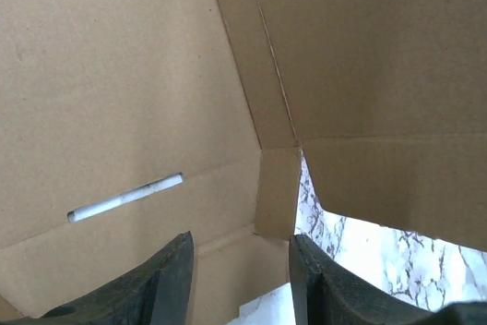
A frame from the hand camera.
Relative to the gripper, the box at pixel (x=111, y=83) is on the left.
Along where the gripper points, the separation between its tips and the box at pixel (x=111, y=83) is 5.0 centimeters.
